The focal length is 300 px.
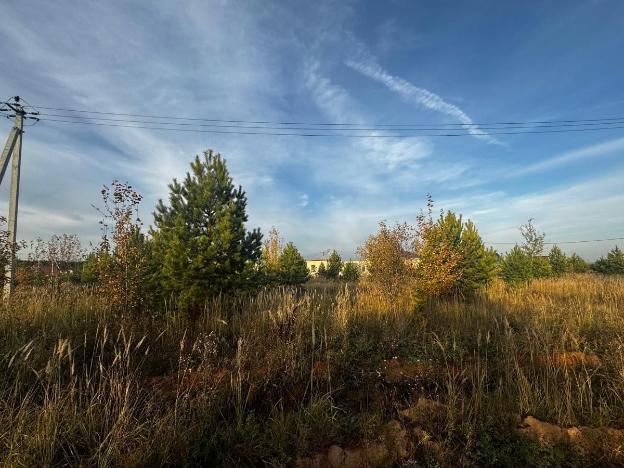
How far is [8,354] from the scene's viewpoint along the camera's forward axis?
10.4 ft

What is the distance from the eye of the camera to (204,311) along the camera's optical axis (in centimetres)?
677

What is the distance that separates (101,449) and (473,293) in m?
12.3

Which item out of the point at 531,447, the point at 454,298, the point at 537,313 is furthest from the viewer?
the point at 454,298

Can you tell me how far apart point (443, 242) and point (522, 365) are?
5.69 m

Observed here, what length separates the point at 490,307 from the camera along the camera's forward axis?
28.7 feet

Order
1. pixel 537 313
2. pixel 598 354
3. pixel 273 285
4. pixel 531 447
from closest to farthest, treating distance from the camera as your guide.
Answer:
pixel 531 447 → pixel 598 354 → pixel 537 313 → pixel 273 285

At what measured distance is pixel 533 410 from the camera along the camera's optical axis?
3.26 metres

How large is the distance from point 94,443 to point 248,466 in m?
1.35

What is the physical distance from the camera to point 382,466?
8.76ft

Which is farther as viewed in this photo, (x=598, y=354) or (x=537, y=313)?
(x=537, y=313)

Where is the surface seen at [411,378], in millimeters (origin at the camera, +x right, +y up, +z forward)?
(1372, -2004, 4084)

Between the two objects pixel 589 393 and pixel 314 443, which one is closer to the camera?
pixel 314 443

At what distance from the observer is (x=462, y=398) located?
3.41m

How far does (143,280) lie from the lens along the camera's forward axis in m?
6.76

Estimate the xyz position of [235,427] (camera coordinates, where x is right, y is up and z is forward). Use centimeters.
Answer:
(-76, -193, 296)

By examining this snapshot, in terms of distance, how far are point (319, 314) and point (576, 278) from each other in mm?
18303

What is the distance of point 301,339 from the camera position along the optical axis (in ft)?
16.0

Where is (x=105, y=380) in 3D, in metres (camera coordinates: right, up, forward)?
(-2.02, -1.44, 2.91)

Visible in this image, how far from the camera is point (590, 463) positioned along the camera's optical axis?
2642mm

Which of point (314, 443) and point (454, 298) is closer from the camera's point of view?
point (314, 443)

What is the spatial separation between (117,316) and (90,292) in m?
4.61

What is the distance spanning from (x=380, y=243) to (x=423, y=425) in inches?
282
